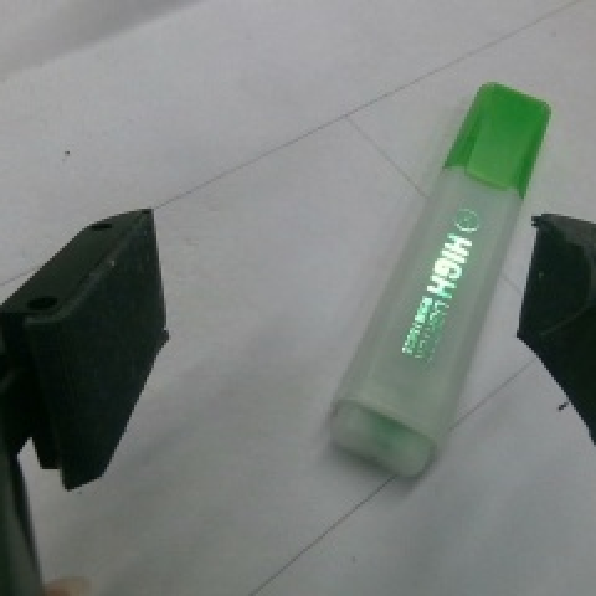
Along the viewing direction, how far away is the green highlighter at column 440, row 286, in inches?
5.2 inches
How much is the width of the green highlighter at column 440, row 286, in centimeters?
2.5 centimeters
